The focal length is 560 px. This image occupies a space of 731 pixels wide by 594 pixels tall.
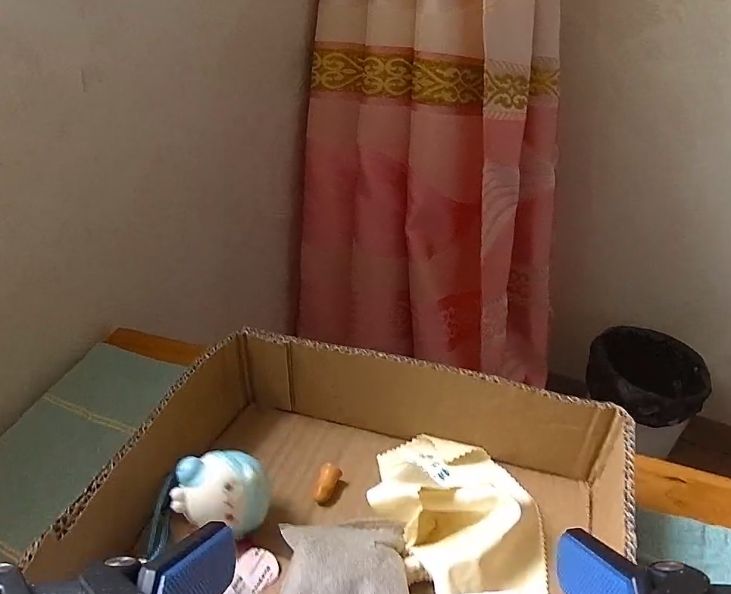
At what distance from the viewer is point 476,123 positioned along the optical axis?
2.290 feet

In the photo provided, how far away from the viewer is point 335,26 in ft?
2.251

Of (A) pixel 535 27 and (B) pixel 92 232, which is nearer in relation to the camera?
(B) pixel 92 232

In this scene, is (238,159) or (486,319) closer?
(238,159)

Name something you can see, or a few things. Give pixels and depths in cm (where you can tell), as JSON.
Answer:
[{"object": "pale yellow cloth", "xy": [470, 527], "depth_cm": 26.6}, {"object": "blue-and-white plush toy", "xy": [224, 489], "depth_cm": 27.1}, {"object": "open cardboard box", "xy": [463, 406], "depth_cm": 33.6}, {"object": "pink curtain", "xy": [432, 148], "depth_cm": 71.2}, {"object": "black bin", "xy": [648, 376]}]

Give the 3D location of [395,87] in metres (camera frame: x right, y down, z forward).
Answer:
(0.035, -0.272, 0.693)

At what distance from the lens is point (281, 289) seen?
830mm

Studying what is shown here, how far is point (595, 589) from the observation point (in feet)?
0.341

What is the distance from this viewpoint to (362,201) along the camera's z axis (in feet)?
2.516

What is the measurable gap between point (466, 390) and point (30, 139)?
365 millimetres

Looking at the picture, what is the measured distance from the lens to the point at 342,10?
675 mm

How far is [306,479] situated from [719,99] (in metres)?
0.998

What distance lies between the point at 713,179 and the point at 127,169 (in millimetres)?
988

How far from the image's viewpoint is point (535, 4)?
683 mm

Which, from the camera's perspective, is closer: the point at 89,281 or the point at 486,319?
the point at 89,281

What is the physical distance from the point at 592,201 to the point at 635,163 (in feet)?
0.388

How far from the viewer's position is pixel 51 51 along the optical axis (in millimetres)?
356

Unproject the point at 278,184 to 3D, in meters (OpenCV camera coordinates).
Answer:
(-0.117, -0.154, 0.747)
